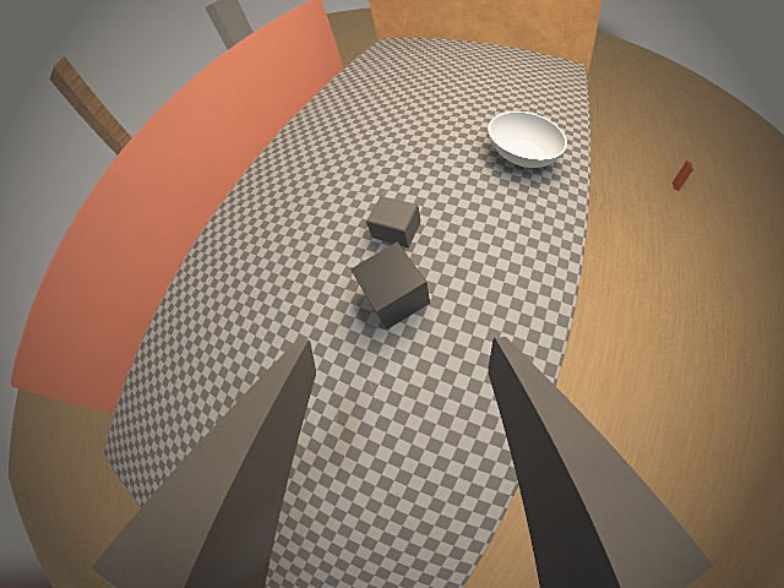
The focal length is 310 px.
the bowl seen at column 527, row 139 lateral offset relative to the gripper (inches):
right by 7.7
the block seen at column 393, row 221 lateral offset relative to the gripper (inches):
left by 0.3
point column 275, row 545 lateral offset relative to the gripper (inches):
left by 5.3
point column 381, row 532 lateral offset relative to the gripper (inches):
left by 0.6
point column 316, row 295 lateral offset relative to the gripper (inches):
left by 3.8
